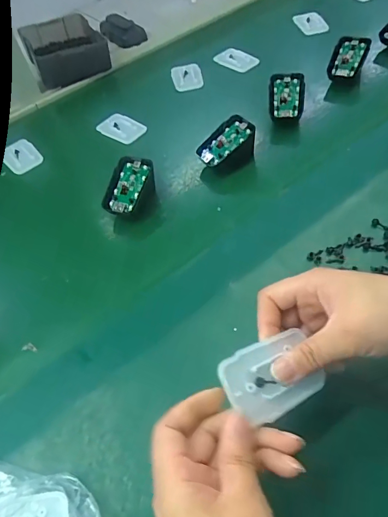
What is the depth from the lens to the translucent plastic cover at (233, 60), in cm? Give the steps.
Edge pixels: (213, 59), (259, 61)
True size parallel to the image plane ≈ 7.4 cm
Apparent size = √((259 - 213)² + (61 - 59)²) = 46 px
Focal length ≈ 400 px
Depth = focal length · true size / apparent size = 400 · 7.4 / 46 = 64.3 cm
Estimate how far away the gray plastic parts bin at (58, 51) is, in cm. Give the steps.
Edge pixels: (30, 61), (101, 34)
True size parallel to the image plane ≈ 12.6 cm
Apparent size = √((101 - 30)² + (61 - 34)²) = 76 px
Depth = focal length · true size / apparent size = 400 · 12.6 / 76 = 66.3 cm
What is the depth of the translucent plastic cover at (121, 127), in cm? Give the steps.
Edge pixels: (95, 128), (147, 130)
True size parallel to the image plane ≈ 7.1 cm
Apparent size = √((147 - 95)² + (130 - 128)²) = 52 px
Depth = focal length · true size / apparent size = 400 · 7.1 / 52 = 54.6 cm
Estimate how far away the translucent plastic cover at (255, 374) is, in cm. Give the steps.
Edge pixels: (220, 383), (306, 336)
True size parallel to the image plane ≈ 6.2 cm
Apparent size = √((306 - 220)² + (383 - 336)²) = 98 px
Depth = focal length · true size / apparent size = 400 · 6.2 / 98 = 25.3 cm
